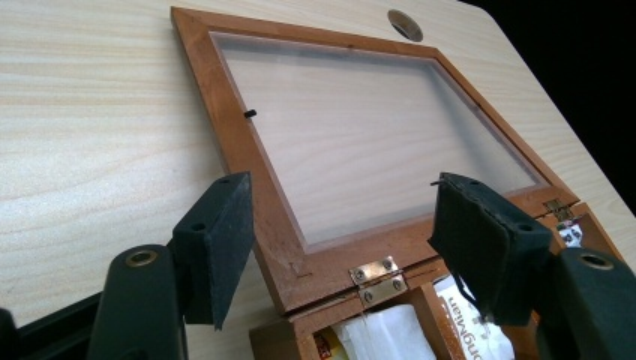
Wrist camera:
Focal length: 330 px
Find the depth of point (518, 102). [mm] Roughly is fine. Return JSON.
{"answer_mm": 411}

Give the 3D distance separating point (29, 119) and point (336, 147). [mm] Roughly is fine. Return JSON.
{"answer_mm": 166}

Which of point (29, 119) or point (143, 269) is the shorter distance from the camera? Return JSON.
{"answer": "point (143, 269)"}

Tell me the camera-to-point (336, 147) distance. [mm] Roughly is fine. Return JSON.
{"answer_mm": 228}

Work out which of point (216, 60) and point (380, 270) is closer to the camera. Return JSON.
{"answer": "point (380, 270)"}

